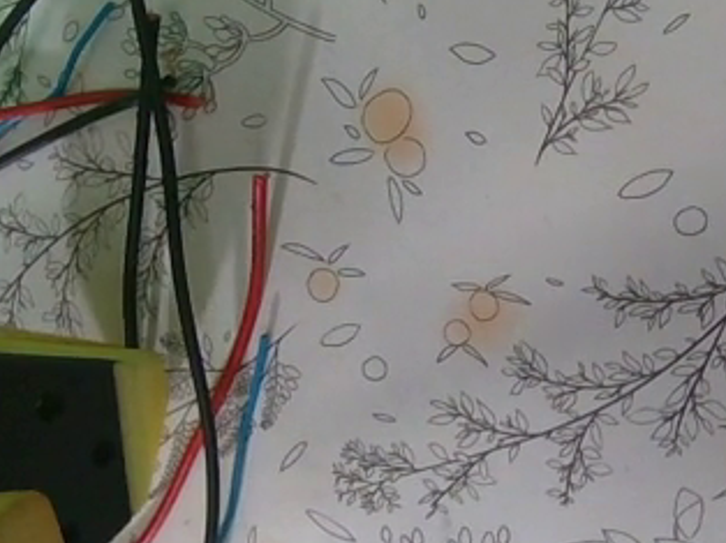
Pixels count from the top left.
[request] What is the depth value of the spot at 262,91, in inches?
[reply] Somewhere near 8.4in.
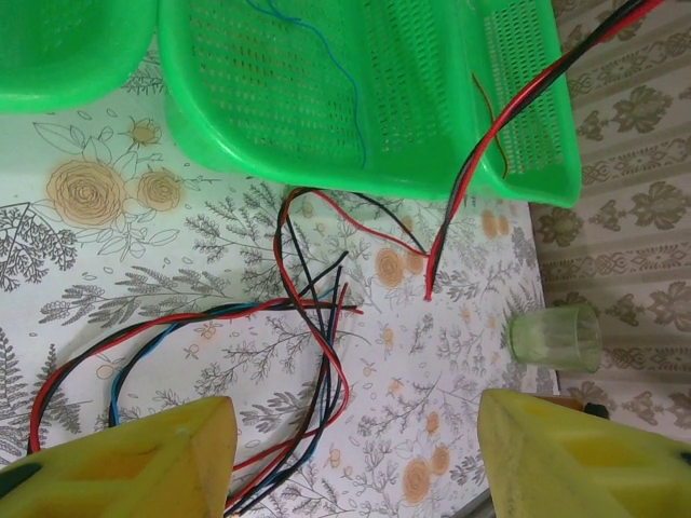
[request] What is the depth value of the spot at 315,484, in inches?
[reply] Somewhere near 12.5in.
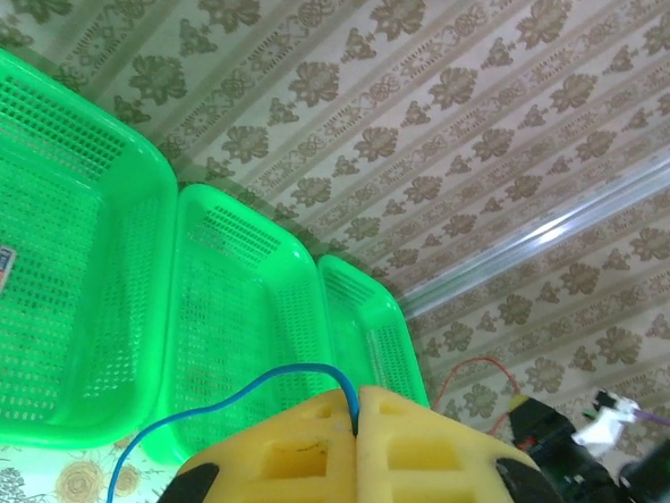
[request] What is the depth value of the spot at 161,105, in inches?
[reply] Somewhere near 22.5in.
